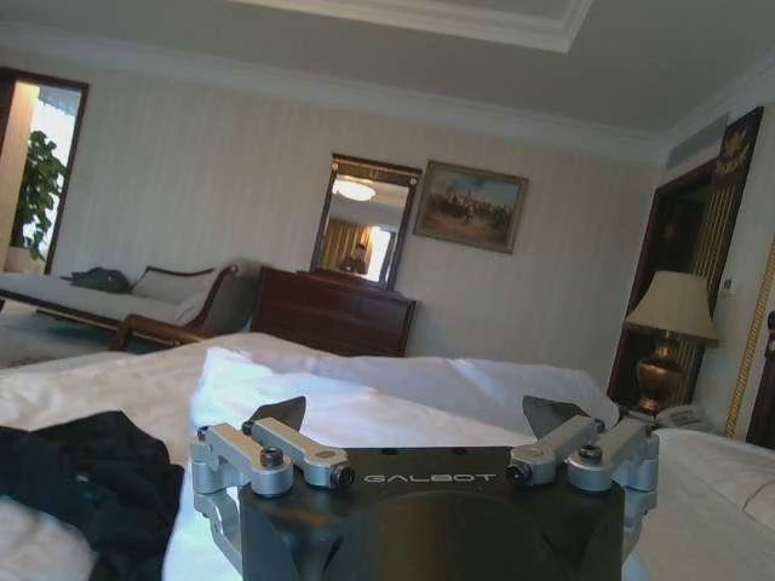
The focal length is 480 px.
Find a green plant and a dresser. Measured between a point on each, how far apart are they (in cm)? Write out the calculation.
Green plant: pixel (44, 170), depth ≈ 484.4 cm
Dresser: pixel (319, 311), depth ≈ 333.4 cm
Offset across the image ≈ 334.2 cm
Depth offset = 484.4 - 333.4 = 151.0 cm
Total distance = √(offset across the image² + depth offset²) = √(334.2² + 151.0²) = 366.7 cm
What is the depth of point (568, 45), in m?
2.617
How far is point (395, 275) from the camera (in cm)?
369.0
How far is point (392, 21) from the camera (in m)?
2.754
